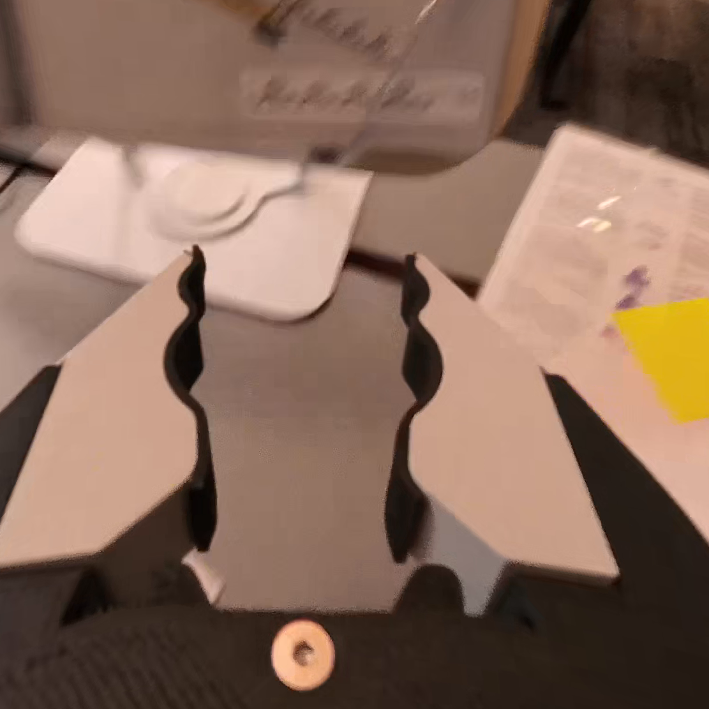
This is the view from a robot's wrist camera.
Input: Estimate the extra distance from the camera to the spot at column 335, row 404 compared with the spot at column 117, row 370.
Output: 219 mm
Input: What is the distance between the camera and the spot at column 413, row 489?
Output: 75 mm
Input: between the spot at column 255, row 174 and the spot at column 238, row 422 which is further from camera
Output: the spot at column 255, row 174
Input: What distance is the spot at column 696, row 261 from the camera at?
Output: 390 mm
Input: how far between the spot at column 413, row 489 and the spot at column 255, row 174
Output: 350 mm
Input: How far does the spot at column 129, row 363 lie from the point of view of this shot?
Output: 89 mm
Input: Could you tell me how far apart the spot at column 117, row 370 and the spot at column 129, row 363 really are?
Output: 2 mm
